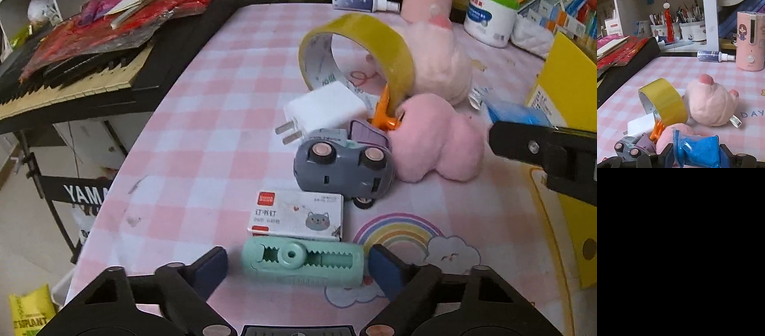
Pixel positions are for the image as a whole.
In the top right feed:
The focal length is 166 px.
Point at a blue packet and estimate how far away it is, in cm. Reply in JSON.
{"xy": [699, 152], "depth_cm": 12.5}
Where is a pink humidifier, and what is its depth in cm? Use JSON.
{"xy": [750, 41], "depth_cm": 38.0}
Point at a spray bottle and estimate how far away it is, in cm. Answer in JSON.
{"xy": [715, 56], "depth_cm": 48.1}
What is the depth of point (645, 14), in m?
0.738
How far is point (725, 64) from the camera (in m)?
0.476
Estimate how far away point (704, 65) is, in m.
0.478
